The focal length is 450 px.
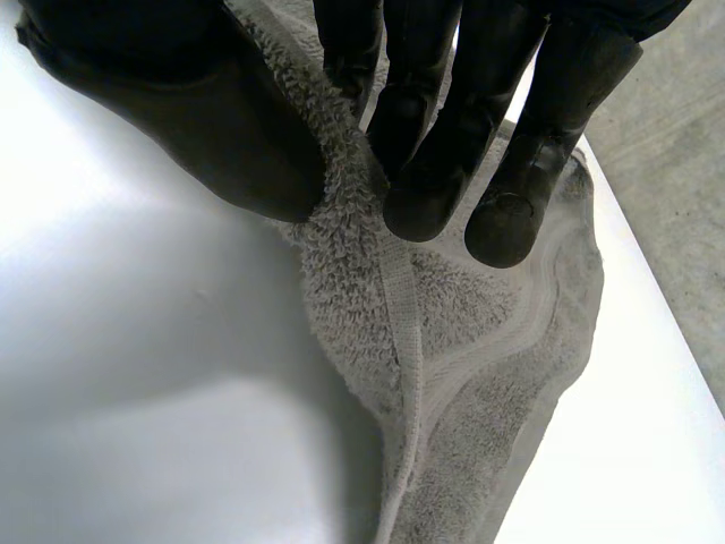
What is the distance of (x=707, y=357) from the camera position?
22.03 inches

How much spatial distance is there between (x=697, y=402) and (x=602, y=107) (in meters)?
0.412

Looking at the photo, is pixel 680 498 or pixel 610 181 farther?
pixel 610 181

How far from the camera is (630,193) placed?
2.029 feet

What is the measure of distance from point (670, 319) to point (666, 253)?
0.088 m

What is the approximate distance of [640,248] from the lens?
0.608 m

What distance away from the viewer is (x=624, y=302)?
50.9 centimetres

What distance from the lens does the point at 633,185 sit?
0.615 metres

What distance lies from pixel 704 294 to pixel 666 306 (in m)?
0.043

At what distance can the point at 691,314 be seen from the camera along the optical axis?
571 mm

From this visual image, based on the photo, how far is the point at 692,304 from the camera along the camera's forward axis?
0.570m

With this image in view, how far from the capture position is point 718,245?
21.58 inches

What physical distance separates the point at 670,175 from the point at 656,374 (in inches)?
10.73

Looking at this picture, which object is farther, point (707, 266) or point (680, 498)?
point (707, 266)

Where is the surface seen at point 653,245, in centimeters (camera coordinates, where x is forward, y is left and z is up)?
(59.9, -39.9, 3.1)

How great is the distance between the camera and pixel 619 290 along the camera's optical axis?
509mm

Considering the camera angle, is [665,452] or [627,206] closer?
[665,452]

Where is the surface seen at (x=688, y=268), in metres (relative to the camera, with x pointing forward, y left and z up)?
(0.571, -0.426, 0.000)

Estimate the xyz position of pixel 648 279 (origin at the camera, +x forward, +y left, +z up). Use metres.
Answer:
(0.580, -0.380, -0.015)

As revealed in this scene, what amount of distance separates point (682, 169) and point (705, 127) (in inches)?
2.12

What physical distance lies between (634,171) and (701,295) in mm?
184
